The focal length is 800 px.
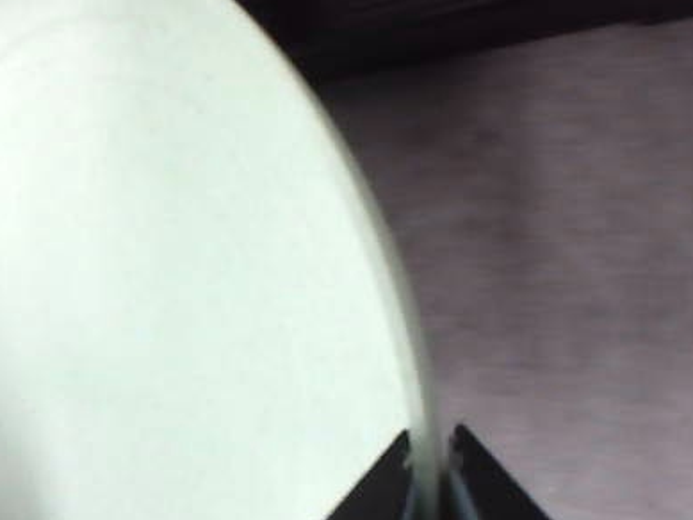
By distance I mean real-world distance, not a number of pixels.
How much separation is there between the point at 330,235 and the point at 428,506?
5.7cm

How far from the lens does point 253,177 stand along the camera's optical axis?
0.536 ft

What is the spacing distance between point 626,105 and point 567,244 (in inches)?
1.81

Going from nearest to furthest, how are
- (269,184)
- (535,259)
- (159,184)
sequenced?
(269,184) < (159,184) < (535,259)

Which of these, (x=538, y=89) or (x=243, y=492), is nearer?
(x=243, y=492)

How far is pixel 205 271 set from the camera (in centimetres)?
17.8

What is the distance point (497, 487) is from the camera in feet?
0.35

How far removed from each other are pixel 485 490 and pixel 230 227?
0.285 ft

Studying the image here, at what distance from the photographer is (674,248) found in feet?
0.75

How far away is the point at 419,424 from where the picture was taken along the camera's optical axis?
116 mm

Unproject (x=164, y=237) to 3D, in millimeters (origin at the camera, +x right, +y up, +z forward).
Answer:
(-40, 5, 185)

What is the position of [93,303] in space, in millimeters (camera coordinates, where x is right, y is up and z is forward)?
(-61, -11, 205)

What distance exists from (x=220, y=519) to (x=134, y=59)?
0.332 feet

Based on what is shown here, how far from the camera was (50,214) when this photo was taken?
0.21m

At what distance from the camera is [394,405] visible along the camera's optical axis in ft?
0.47

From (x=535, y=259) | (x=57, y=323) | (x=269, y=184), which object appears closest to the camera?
(x=269, y=184)

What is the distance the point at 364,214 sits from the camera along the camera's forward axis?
11.8 centimetres

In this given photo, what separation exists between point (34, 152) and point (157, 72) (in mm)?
49

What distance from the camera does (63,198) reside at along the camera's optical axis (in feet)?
0.67

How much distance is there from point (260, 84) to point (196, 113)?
0.070 ft

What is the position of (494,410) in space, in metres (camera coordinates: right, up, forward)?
(0.049, -0.050, 0.263)

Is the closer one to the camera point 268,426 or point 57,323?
point 268,426
